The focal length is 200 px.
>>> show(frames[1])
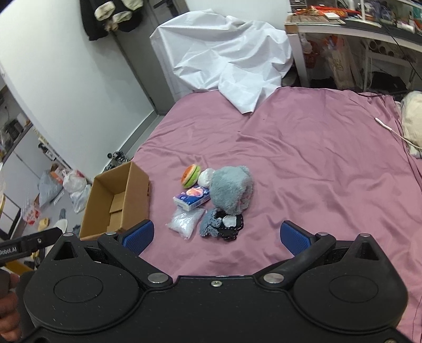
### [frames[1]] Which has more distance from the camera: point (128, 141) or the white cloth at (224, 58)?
Point (128, 141) is the more distant one.

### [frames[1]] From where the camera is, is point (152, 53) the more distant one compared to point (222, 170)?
yes

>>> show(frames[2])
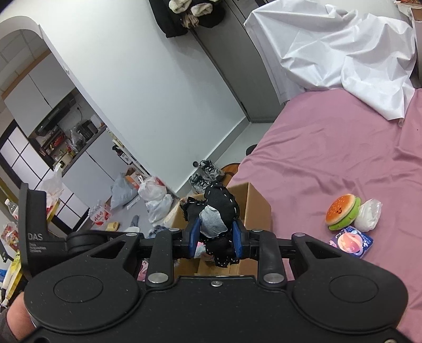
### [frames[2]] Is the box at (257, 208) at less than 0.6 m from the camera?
yes

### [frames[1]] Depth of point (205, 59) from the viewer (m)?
0.758 m.

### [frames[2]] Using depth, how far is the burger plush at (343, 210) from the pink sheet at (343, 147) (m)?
Roughly 0.170 m.

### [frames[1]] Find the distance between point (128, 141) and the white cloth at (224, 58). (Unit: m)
Best guess: 1.144 m.

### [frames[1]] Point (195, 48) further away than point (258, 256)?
yes

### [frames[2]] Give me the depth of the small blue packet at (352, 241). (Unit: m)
0.194 m from the camera.

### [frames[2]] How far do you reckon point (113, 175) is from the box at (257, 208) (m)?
It comes to 2.265 m.

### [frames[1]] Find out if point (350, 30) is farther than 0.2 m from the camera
yes

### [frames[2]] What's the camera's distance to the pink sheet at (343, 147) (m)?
Looks like 0.333 m.

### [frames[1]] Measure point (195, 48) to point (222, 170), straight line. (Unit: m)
Looks like 0.697 m.

